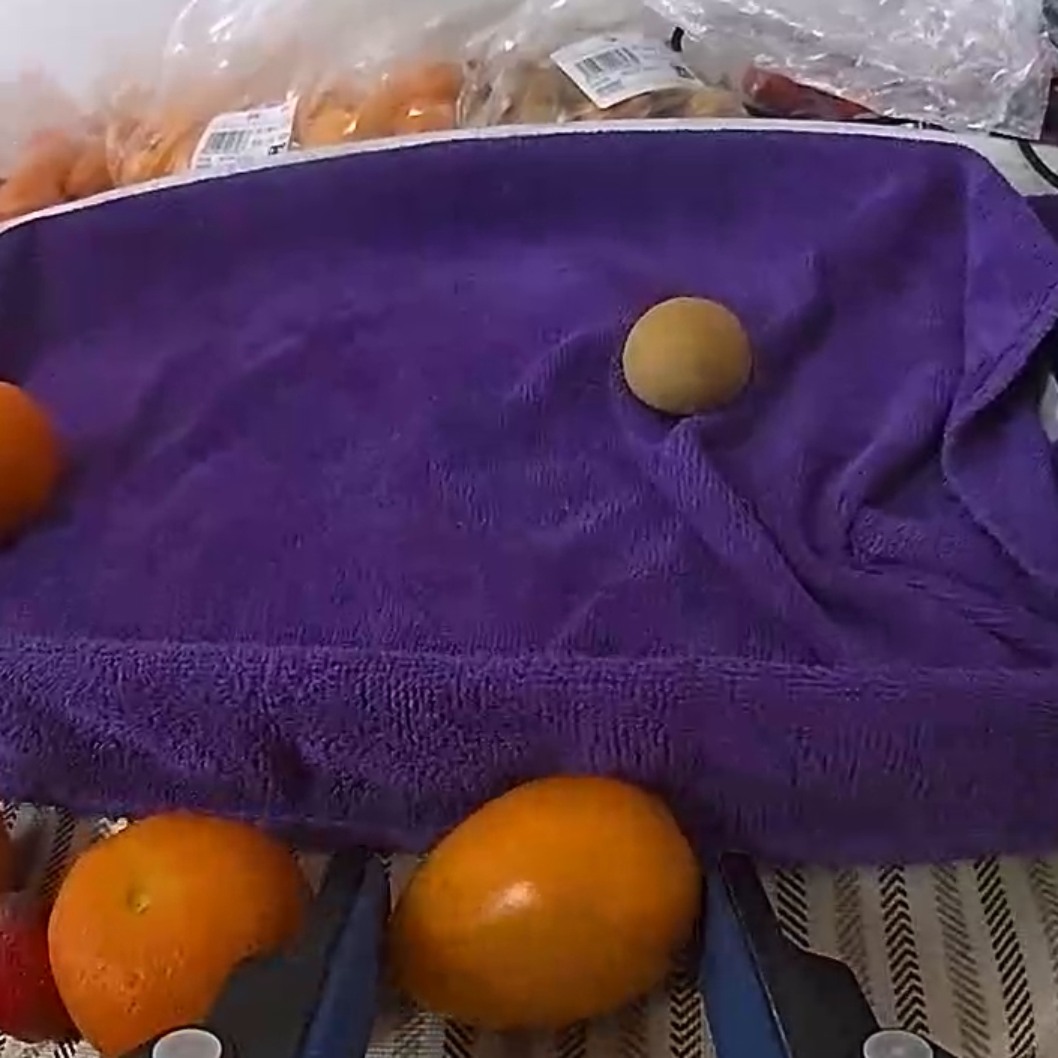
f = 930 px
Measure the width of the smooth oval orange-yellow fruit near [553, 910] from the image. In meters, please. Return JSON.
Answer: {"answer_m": 0.038}
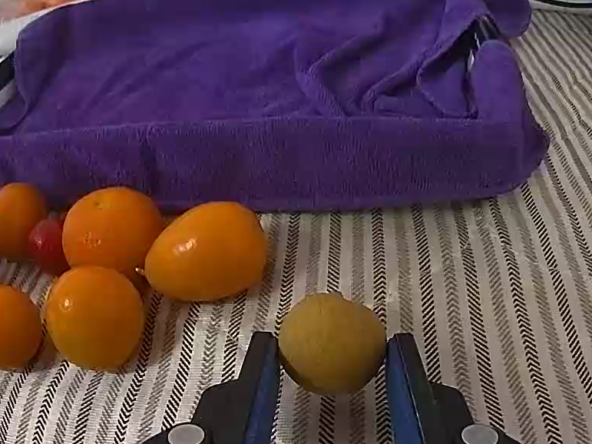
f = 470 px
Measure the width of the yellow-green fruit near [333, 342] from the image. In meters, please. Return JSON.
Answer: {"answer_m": 0.025}
